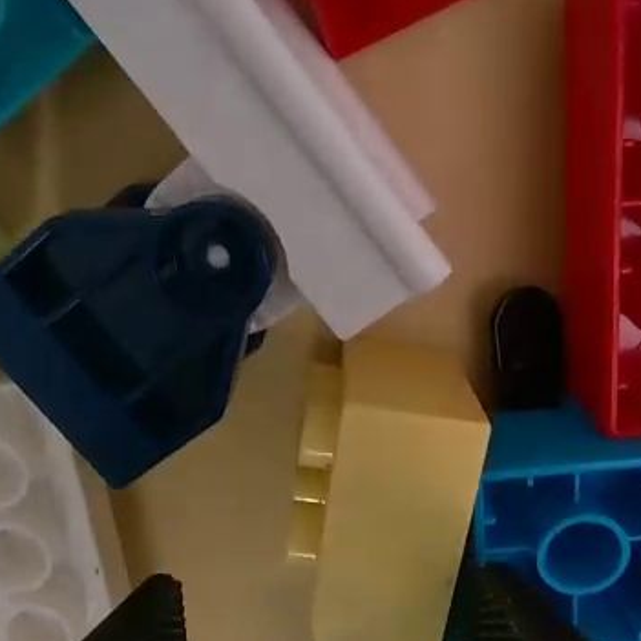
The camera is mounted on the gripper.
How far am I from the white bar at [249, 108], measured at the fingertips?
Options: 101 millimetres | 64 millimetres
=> 64 millimetres
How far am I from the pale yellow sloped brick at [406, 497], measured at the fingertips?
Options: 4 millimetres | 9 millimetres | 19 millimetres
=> 19 millimetres
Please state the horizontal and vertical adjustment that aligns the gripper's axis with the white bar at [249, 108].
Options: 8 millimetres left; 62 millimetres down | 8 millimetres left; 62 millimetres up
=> 8 millimetres left; 62 millimetres up
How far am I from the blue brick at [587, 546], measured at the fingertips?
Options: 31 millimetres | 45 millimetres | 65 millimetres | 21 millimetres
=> 45 millimetres
